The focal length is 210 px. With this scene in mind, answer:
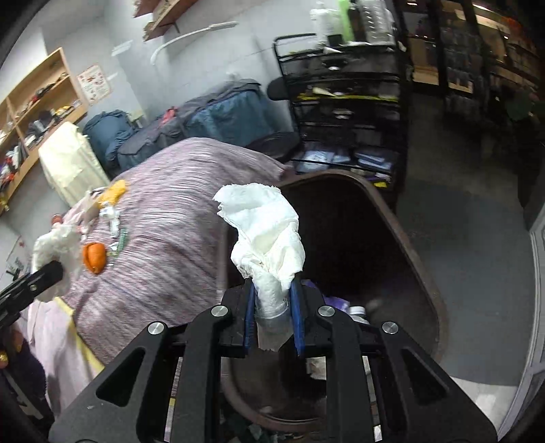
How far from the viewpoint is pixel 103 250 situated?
12.30 inches

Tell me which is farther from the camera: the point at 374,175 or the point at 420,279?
the point at 374,175

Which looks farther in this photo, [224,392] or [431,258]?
[431,258]

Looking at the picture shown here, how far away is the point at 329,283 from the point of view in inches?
17.52

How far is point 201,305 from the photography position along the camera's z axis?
21.6 centimetres

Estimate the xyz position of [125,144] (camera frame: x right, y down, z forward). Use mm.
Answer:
(-1433, -728, 1552)

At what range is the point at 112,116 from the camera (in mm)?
1852

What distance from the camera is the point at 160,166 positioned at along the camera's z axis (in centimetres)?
36.9

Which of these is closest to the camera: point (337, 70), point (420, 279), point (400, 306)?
point (420, 279)

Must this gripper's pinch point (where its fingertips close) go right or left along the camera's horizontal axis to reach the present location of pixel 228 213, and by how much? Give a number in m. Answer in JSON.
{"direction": "left", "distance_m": 0.033}

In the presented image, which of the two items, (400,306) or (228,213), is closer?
(228,213)

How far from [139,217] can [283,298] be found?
0.873ft

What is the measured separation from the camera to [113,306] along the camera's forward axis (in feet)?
0.528

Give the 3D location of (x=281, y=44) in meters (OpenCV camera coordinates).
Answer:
(0.041, -0.937, 0.824)

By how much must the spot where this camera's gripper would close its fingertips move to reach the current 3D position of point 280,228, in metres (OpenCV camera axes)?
(0.003, -0.031, 0.008)

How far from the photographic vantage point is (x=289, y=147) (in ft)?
2.710

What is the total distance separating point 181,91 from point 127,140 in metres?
0.808

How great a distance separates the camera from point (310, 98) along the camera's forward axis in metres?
0.544

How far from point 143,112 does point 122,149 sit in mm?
1212

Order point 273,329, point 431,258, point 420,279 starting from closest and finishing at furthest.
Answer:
point 273,329 → point 420,279 → point 431,258

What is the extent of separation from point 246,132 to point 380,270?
957 millimetres

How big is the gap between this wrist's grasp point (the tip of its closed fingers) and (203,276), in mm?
134

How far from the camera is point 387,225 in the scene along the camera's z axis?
8.41 inches

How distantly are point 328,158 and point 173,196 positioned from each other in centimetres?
52.9

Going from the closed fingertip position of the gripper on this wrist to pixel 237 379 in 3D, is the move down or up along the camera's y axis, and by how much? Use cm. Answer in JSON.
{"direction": "down", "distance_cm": 11.1}

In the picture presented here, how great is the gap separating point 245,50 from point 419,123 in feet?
5.971

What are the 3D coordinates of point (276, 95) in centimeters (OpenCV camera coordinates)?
(1.5, -61.6, 90.5)
